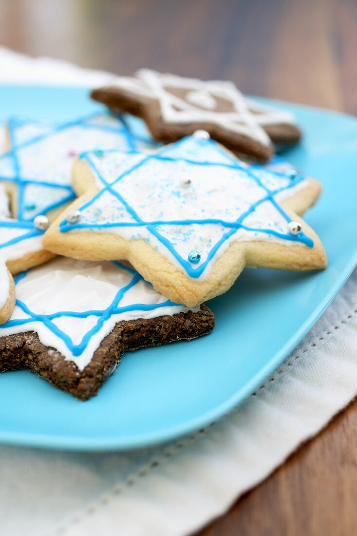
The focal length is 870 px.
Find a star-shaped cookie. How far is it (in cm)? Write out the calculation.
Pixel: (188, 217)
Edge pixels: (66, 210), (315, 234)
Size in the image = √((315 − 66)² + (234 − 210)²) = 250 px
True size ≈ 7.2 cm
Depth = focal length × true size ÷ size in the image = 870 × 7.2 ÷ 250 = 25.1 cm
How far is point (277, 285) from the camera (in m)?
0.252
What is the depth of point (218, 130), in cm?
30.5
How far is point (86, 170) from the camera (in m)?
0.269
